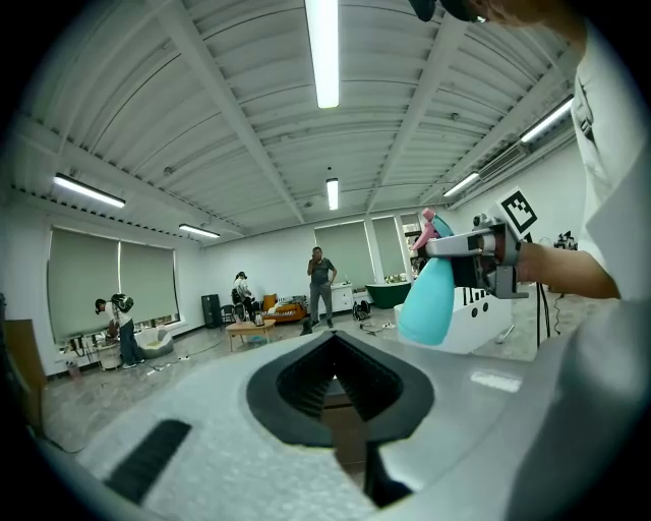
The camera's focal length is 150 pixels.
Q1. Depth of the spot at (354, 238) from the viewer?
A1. 185.8 inches

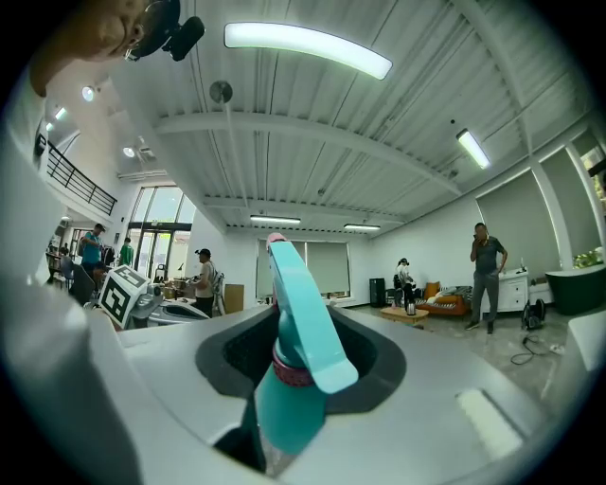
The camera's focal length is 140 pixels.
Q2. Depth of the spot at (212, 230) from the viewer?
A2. 182.6 inches

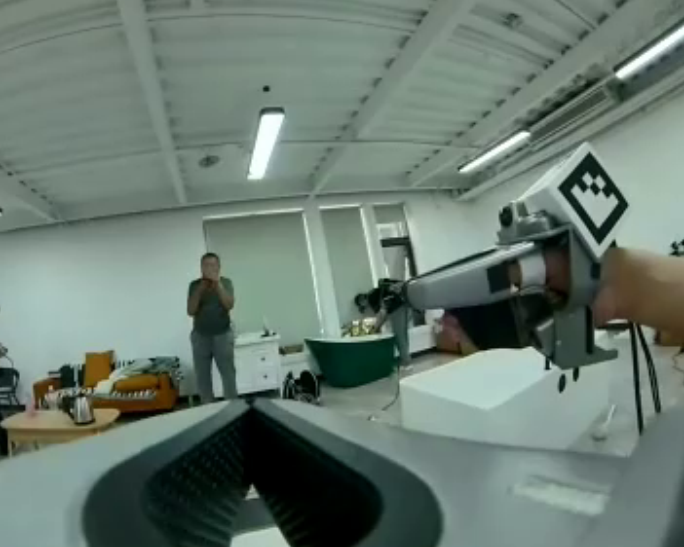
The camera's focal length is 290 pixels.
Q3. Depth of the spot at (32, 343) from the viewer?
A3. 99.9 inches

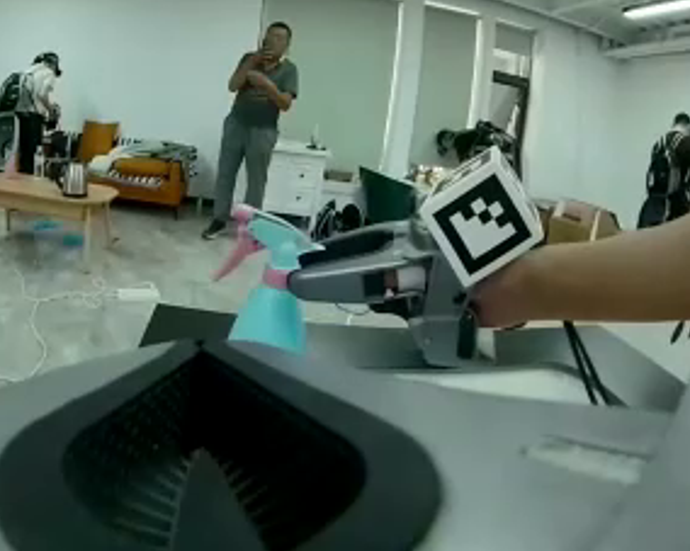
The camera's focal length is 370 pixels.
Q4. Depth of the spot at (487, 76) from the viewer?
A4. 167.3 inches

